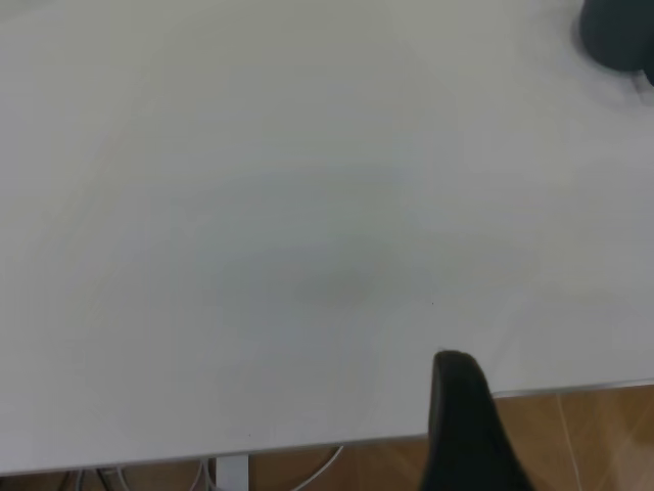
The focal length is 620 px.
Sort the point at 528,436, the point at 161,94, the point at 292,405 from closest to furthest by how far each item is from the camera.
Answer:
the point at 292,405 → the point at 161,94 → the point at 528,436

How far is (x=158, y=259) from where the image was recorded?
518 mm

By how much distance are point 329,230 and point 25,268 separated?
9.87 inches

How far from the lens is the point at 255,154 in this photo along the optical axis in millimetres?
559

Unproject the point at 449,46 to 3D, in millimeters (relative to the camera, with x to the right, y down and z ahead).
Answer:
(111, -199, 606)

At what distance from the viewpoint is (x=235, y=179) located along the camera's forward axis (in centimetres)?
54.9

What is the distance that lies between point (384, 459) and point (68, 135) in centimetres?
111.5

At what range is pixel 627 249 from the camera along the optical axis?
51.3cm

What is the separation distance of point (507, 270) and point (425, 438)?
434 mm

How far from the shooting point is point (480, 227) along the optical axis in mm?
524

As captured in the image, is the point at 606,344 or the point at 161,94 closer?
the point at 606,344

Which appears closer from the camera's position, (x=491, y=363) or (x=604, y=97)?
(x=491, y=363)

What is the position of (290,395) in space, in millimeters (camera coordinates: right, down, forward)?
(-32, 107, 469)

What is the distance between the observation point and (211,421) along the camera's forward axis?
462mm

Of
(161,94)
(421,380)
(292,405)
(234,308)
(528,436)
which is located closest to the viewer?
(421,380)

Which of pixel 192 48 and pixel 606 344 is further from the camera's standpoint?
pixel 192 48

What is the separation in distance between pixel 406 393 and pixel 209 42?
1.263 ft

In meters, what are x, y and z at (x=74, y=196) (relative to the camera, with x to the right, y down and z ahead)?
(-0.224, -0.048, 0.544)

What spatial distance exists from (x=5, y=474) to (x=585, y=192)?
1.648ft

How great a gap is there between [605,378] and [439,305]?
5.17 inches

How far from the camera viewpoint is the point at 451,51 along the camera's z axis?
0.604 m

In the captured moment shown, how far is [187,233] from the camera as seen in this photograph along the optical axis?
527 millimetres

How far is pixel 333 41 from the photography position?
612mm
